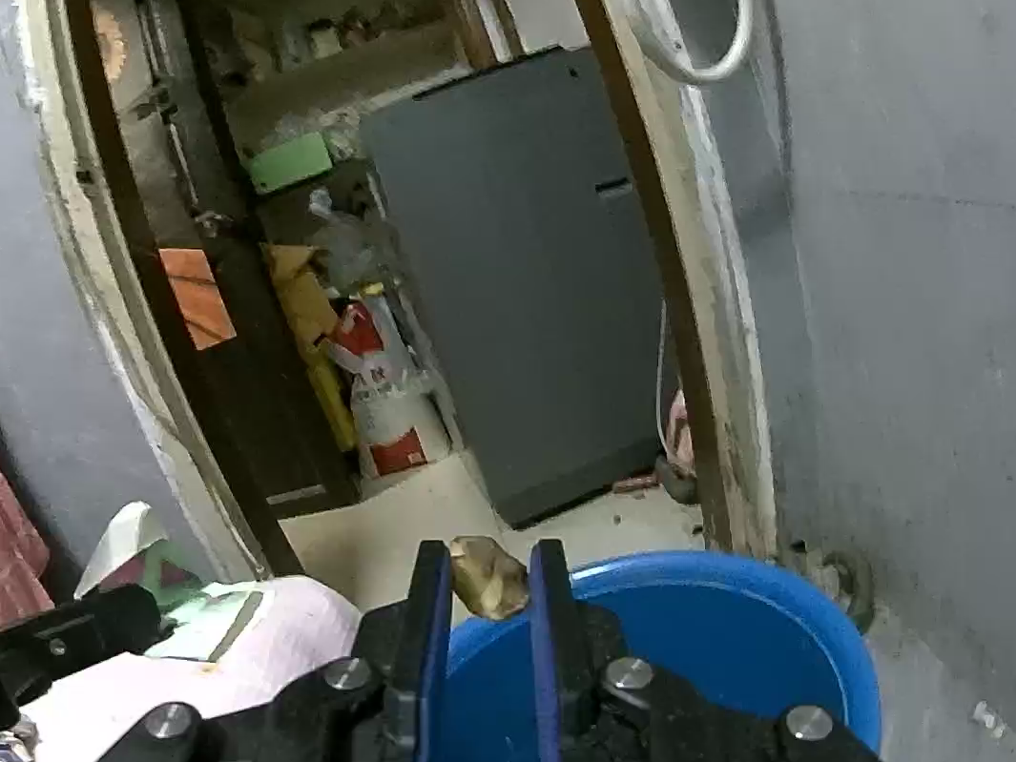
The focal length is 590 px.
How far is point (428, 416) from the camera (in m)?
1.644
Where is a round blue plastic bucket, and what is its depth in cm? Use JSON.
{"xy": [831, 648], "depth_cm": 23.8}
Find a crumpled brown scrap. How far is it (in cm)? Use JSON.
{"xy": [489, 572], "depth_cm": 12.2}
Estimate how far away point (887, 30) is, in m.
0.356
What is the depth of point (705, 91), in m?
0.594
